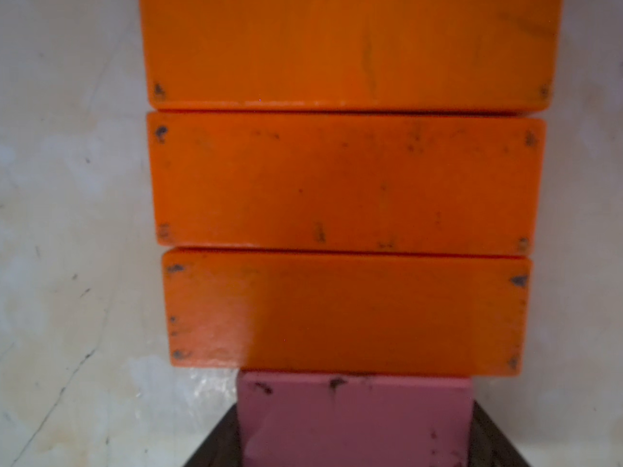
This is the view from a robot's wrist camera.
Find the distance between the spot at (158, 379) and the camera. 105 mm.
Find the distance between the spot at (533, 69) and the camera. 67 mm.
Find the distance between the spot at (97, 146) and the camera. 97 mm.
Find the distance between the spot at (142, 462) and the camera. 111 mm.
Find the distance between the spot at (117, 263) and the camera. 102 mm.
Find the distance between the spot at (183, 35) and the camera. 76 mm.
